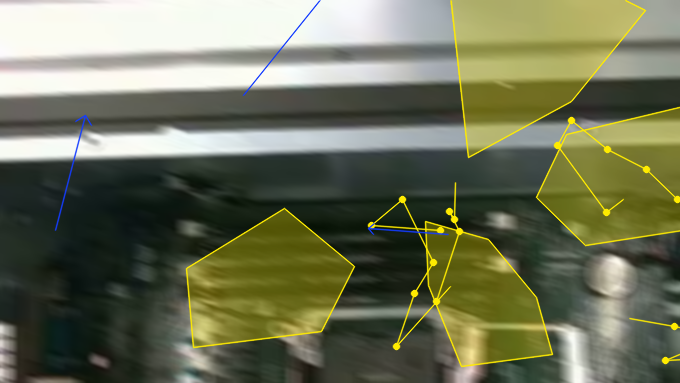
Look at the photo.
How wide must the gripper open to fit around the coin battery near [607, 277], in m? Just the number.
0.021
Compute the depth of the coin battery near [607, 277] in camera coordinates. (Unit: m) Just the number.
0.325
